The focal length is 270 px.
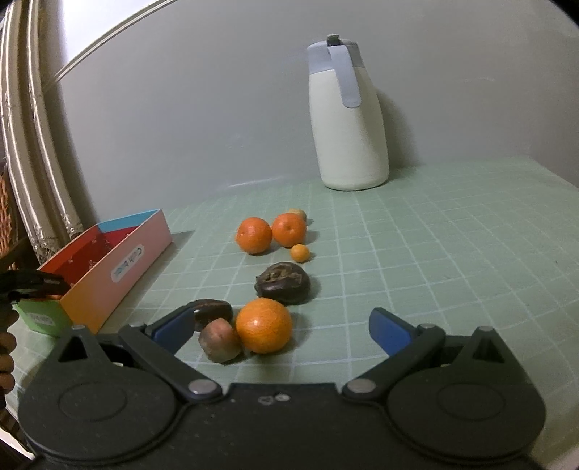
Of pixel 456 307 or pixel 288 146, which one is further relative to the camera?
pixel 288 146

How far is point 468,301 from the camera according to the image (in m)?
0.177

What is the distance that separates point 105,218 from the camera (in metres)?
0.742

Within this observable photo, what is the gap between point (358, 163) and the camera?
16.87 inches

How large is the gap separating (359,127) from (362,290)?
0.293 m

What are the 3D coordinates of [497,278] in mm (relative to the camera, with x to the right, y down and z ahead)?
(195, 30, 186)

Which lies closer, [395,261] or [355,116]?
[395,261]

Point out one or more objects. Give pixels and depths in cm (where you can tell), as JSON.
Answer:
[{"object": "small green box", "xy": [43, 318]}, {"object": "tiny orange fruit", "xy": [299, 252], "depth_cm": 28.3}, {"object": "dark wrinkled fruit", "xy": [282, 283], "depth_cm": 22.1}, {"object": "small brownish fruit", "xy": [219, 339], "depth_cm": 17.3}, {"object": "blue-grey lid", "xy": [320, 58], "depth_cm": 36.8}]

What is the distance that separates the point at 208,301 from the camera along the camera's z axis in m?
0.202

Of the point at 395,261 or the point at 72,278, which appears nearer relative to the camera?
the point at 395,261

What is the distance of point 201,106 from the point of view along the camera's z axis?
21.57 inches

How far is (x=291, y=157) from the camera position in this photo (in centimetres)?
57.7

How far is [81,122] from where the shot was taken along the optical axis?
1.949ft

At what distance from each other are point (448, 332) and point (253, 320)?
0.140 m

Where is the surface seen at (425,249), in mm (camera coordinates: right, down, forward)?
(151, 4, 257)

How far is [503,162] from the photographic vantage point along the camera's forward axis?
0.454 metres

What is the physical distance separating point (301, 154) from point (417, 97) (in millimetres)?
296

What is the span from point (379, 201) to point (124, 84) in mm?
692
